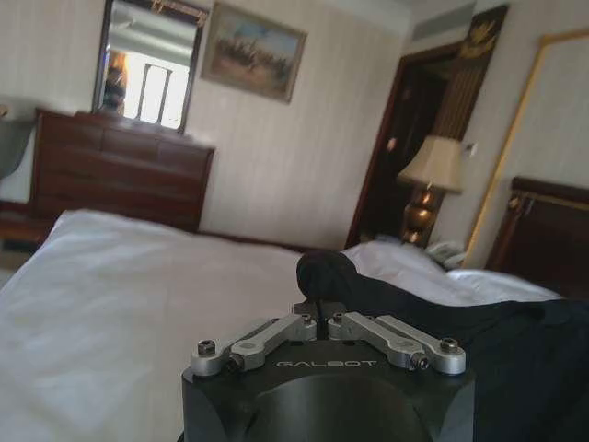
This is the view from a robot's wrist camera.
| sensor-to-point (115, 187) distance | 2.57 m |
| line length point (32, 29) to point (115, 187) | 1.27 m |
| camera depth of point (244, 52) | 3.01 m |
